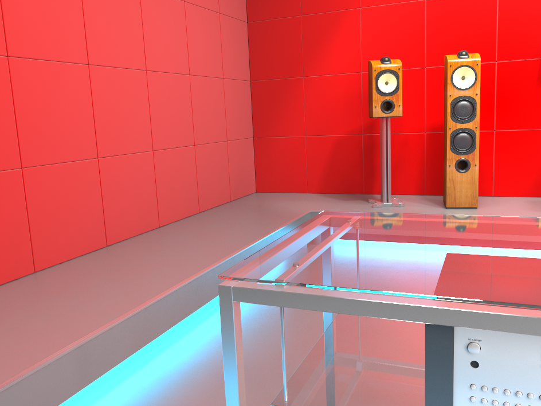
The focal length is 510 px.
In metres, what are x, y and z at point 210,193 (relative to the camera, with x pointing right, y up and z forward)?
(-0.46, 0.07, 3.92)

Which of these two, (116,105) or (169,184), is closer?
(116,105)

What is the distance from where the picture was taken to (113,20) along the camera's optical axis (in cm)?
287

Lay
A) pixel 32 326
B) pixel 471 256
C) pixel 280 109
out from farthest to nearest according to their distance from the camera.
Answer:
pixel 280 109 > pixel 32 326 > pixel 471 256

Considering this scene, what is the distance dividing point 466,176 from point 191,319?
2096 mm

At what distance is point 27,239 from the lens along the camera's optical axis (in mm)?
2381

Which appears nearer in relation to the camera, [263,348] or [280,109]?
[263,348]

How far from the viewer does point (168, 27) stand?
336 centimetres

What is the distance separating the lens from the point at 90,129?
274 centimetres

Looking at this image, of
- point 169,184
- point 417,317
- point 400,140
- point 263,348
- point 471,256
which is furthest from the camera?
point 400,140

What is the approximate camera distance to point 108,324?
175cm

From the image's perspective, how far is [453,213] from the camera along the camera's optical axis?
3.33 meters

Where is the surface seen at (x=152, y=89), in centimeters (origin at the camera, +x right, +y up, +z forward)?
(-75, 72, 322)

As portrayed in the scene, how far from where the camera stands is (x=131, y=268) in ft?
7.98

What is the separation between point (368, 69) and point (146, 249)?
6.82 ft

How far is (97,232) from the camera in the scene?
2802 millimetres

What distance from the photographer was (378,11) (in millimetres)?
3977

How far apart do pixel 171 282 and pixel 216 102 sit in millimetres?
2105

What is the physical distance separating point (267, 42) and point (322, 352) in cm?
380

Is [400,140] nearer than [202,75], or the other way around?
[202,75]

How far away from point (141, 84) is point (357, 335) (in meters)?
2.50

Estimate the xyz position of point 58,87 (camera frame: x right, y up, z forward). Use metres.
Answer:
(-1.05, 0.58, 2.53)

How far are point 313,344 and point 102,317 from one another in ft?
2.77
